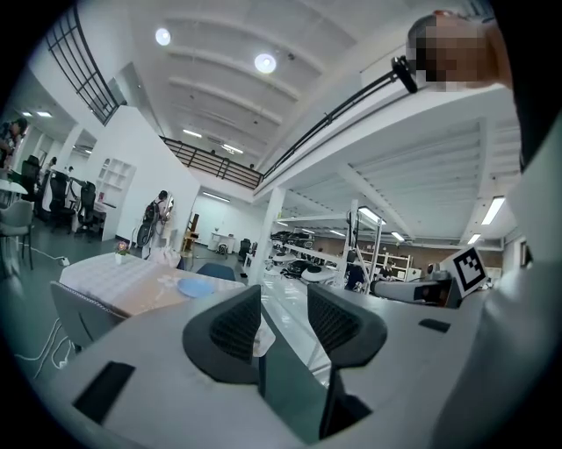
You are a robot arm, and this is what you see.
Tell me the distance from the viewpoint to the spot at (272, 227). Give it in m. No need to be exact. Just the number.
=> 2.8
Tell me the distance from the viewpoint to the spot at (316, 128). Give it in m. No need to be exact. Just the number.
=> 2.5
Can you tell how far the plate at (195, 286) is from the camera? Give it in m. No need to be exact. Just the number.
=> 0.7
Give the depth of the spot at (203, 234) relative to the camera. Give it in m. No need to be exact. Just the number.
=> 5.1
